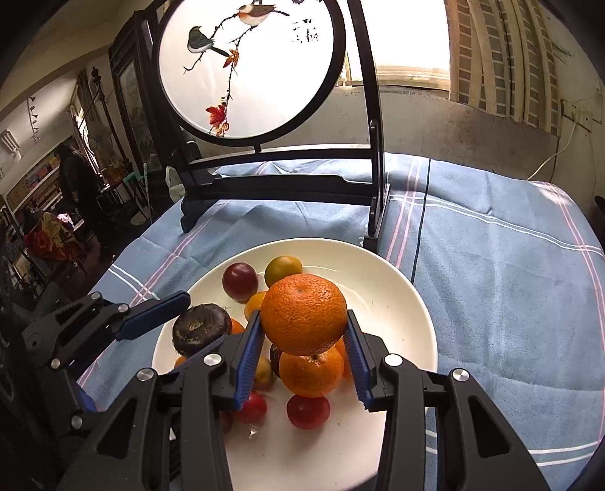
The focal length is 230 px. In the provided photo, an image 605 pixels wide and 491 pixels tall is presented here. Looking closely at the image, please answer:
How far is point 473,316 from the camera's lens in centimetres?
18.1

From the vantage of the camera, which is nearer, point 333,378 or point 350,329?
point 350,329

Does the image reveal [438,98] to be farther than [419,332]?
Yes

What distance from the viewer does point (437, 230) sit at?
27.3 cm

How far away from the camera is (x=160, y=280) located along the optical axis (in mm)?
307

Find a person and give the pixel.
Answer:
(74,177)

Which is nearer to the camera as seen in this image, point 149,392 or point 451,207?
point 149,392

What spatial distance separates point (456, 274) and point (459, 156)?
0.786 metres

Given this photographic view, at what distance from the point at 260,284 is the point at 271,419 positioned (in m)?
0.145

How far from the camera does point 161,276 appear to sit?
0.314 m

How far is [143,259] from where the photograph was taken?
0.355 metres

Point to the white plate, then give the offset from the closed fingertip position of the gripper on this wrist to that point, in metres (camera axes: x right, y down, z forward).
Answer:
[397,302], offset (0.081, 0.004, 0.061)

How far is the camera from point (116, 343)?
22.2cm

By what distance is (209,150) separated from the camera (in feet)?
4.081

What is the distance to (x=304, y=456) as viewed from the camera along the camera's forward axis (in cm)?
12.5

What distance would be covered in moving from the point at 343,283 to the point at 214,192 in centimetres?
30.8

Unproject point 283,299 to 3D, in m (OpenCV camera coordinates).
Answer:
(-0.009, 0.019, 0.105)

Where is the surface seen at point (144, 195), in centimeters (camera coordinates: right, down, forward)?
(-147.2, -57.0, 172.7)

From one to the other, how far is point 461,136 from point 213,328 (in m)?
0.978
